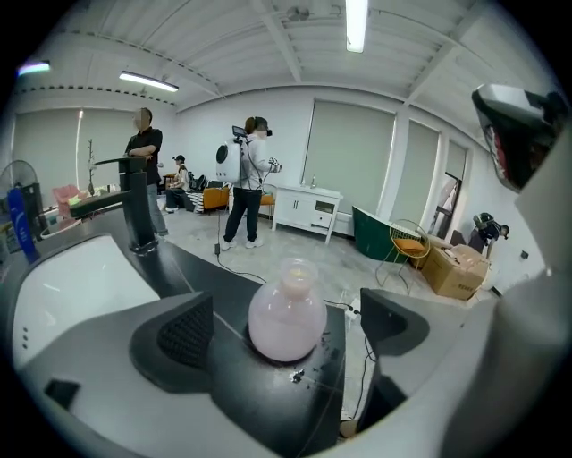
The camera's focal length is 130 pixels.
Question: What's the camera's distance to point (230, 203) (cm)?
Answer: 270 centimeters

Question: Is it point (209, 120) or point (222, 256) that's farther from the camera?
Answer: point (209, 120)

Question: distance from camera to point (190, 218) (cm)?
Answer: 219 centimeters

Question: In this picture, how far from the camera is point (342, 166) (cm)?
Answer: 226 centimeters

